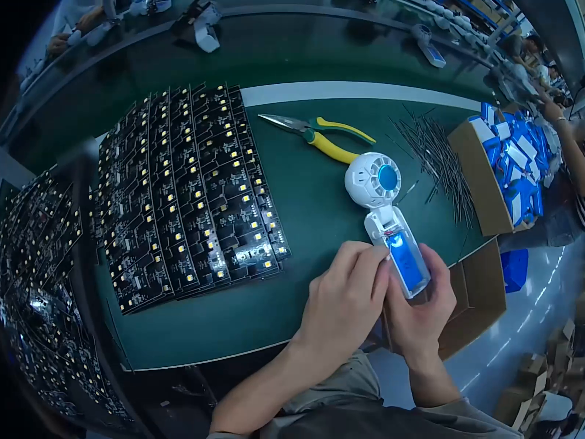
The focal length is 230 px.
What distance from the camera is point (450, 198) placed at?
0.971 ft

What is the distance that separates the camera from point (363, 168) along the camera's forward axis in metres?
0.218

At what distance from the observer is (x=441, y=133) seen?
1.057 ft

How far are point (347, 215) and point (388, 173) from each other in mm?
69

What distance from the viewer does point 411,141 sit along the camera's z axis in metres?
0.305

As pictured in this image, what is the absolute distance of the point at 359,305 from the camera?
16.1 centimetres

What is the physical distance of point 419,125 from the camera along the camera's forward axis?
317 mm

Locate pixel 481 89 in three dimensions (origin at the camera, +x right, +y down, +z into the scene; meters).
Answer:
(0.344, -0.254, 0.259)

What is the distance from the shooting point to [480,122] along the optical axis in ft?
0.817

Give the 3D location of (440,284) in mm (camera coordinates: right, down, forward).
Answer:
(152, 69, 191)

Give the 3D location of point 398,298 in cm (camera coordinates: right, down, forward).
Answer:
(11.3, 8.7, 21.6)

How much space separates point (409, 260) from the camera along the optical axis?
0.235 m

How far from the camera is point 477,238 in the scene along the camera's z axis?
291mm
